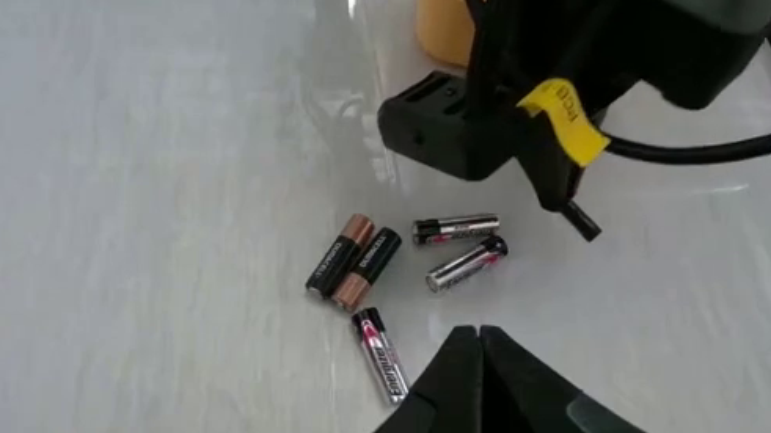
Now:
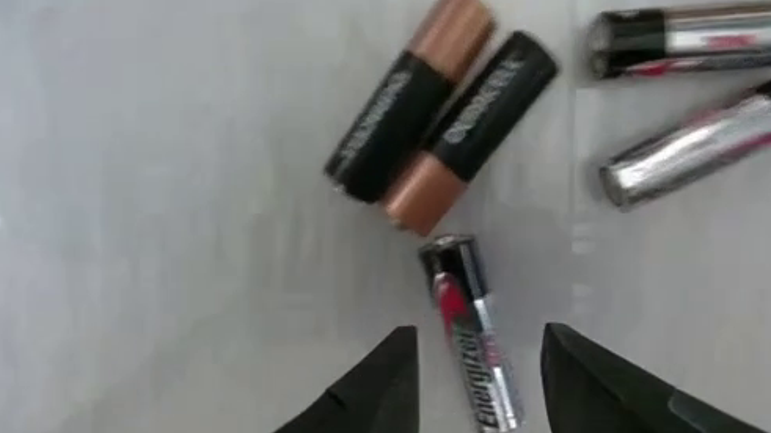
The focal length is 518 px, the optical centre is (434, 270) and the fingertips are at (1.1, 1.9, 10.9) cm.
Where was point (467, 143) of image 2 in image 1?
[370, 267]
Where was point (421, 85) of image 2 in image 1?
[346, 248]
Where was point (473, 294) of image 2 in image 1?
[379, 329]
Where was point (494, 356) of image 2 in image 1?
[393, 358]
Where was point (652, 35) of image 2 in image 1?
[433, 228]
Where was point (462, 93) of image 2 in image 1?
[364, 250]
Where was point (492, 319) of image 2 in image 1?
[389, 342]
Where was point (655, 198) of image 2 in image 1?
[449, 286]
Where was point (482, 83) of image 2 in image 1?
[372, 245]
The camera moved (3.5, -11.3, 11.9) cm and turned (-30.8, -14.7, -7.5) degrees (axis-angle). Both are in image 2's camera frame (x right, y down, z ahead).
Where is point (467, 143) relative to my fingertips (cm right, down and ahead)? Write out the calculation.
Same point in image 1: (370, 267)
Lens distortion: small
Corrected for the turn = (370, 267) rotated by (30.8, 14.7, 7.5) degrees = (529, -45)
Disparity in y = -45 - 143 = -188 px
Pixels from centre = -45 - 270 = -315 px
Depth = (focal length * move down - pixels from centre * move ahead) / disparity = (518 * (-11.3) - (-315) * 11.9) / (-188) = (-5853.4 - (-3748.5)) / (-188) = -2104.9 / (-188) = 11.2 cm
Right of the camera = (x - centre x) * depth / focal length = (467 - 434) * 11.2 / 518 = 0.7 cm
Down from the camera = (y - centre y) * depth / focal length = (143 - 270) * 11.2 / 518 = -2.7 cm
Offset = (right, down, depth) - fingertips = (0.7, -2.7, 11.2) - (1.1, 1.9, 10.9) = (-0.4, -4.6, 0.3) cm
Between the fingers? no
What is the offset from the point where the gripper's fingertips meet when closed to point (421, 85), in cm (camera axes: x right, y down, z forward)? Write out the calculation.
Same point in image 1: (346, 248)
Lens distortion: small
Corrected for the turn = (346, 248) rotated by (30.8, 14.7, 7.5) degrees = (504, -73)
Disparity in y = -73 - 85 = -158 px
Pixels from centre = -73 - 270 = -343 px
Depth = (focal length * move down - pixels from centre * move ahead) / disparity = (518 * (-11.3) - (-343) * 11.9) / (-158) = (-5853.4 - (-4081.7)) / (-158) = -1771.7 / (-158) = 11.2 cm
Right of the camera = (x - centre x) * depth / focal length = (421 - 434) * 11.2 / 518 = -0.3 cm
Down from the camera = (y - centre y) * depth / focal length = (85 - 270) * 11.2 / 518 = -4.0 cm
Offset = (right, down, depth) - fingertips = (-0.3, -4.0, 11.2) - (1.1, 1.9, 10.9) = (-1.4, -5.9, 0.3) cm
Between the fingers? no
